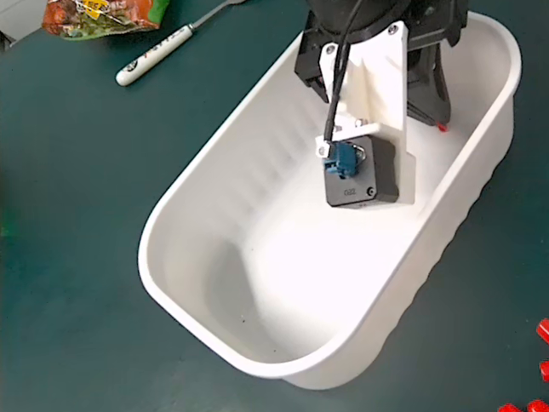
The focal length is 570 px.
Is it the point at <87, 403> or the point at <404, 158> that's closer to the camera?
Options: the point at <404, 158> | the point at <87, 403>
-> the point at <404, 158>
Is it the point at <158, 2> or the point at <519, 207> that's closer to the camera?
Options: the point at <519, 207> | the point at <158, 2>
-> the point at <519, 207>
Is it the point at <35, 340> or the point at <151, 48> that's closer to the camera?
Options: the point at <151, 48> | the point at <35, 340>
-> the point at <35, 340>
Range to the point at <50, 409>?
Options: 26.6 in | 10.2 in | 16.5 in
-> 16.5 in
